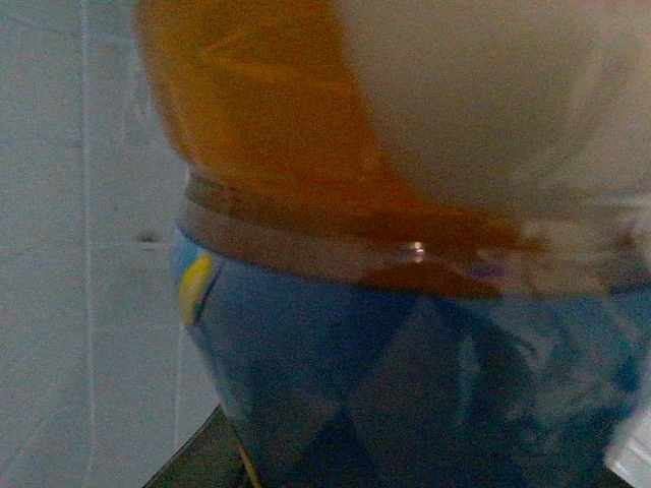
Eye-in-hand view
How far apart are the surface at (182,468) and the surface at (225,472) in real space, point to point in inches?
0.3 inches

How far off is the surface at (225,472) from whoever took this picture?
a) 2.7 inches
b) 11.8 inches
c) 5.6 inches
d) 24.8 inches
a

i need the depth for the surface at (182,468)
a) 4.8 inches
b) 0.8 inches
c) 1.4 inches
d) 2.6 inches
d

